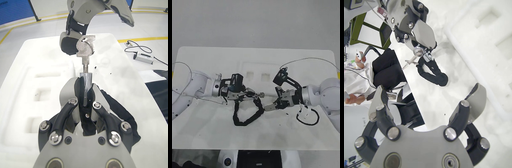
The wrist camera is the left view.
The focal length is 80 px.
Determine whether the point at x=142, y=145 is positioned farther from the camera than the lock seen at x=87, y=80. Yep
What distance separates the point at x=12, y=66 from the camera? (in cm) The depth is 38.2 cm.
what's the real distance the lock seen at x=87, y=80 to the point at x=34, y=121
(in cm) Roughly 21.4 cm.
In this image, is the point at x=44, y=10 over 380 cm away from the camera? Nope
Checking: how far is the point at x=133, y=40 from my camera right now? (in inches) Its depth is about 61.0 in.
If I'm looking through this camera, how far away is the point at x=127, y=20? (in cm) Looks like 9.9 cm.
